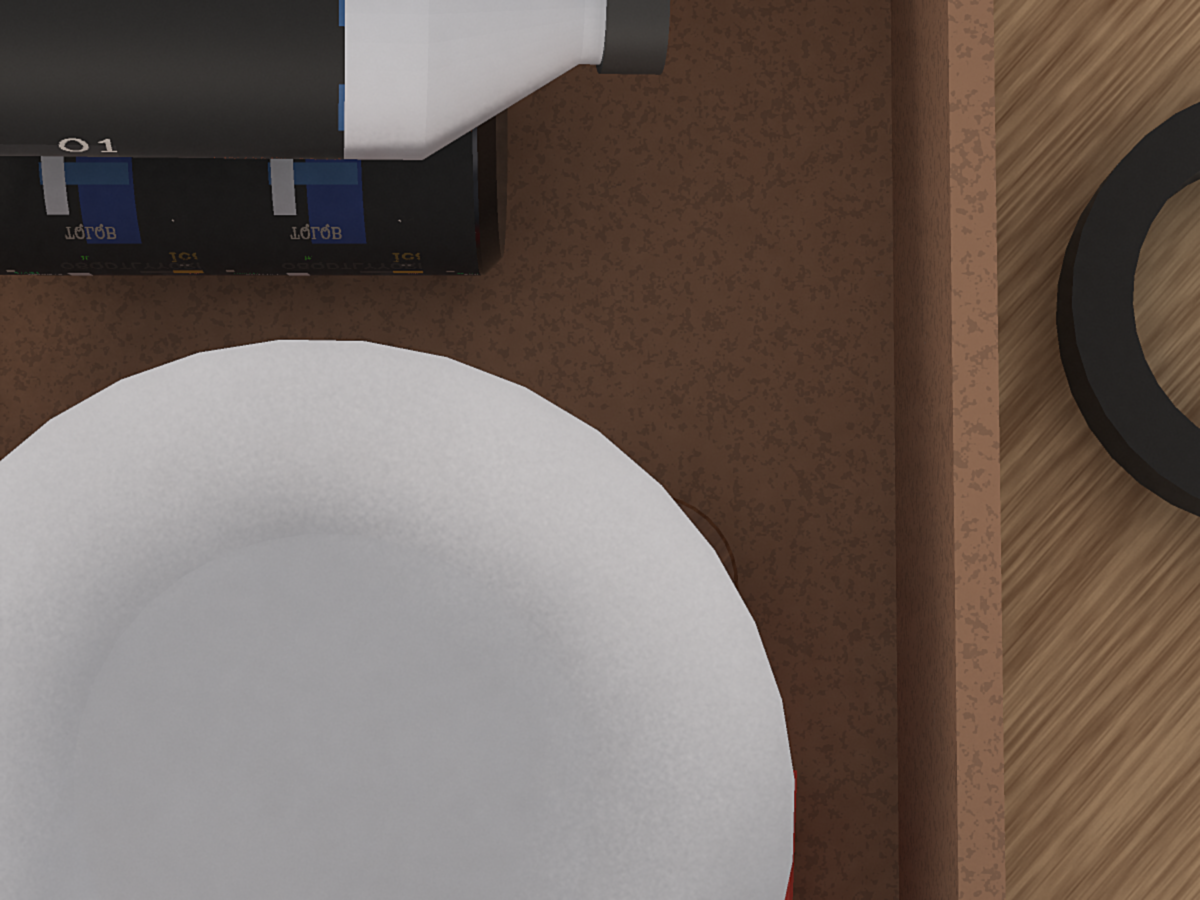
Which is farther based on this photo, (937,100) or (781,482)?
(781,482)

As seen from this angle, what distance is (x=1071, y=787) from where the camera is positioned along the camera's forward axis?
0.650 metres

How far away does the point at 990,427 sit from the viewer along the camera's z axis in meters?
0.539

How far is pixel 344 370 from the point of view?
540 mm

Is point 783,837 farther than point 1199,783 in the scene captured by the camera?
No

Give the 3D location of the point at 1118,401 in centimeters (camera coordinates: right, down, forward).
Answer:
(12.1, -1.1, 63.6)

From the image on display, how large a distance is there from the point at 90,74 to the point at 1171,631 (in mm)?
290

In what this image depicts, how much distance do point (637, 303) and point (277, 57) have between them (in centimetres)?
14.9

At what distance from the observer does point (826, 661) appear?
651 mm

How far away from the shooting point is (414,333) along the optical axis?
66.1 cm

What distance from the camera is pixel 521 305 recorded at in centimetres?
66.1

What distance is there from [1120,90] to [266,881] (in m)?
0.285

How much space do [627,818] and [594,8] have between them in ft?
0.547

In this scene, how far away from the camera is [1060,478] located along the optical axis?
658 mm

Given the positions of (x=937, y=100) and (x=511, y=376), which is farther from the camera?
(x=511, y=376)

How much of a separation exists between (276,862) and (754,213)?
202 millimetres

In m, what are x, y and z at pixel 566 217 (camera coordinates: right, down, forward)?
(-0.008, -0.057, 0.663)

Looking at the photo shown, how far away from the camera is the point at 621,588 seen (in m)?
0.547

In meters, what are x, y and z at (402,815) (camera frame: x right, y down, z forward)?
(-0.041, 0.076, 0.564)

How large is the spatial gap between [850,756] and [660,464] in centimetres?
8.3

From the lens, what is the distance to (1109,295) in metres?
0.639
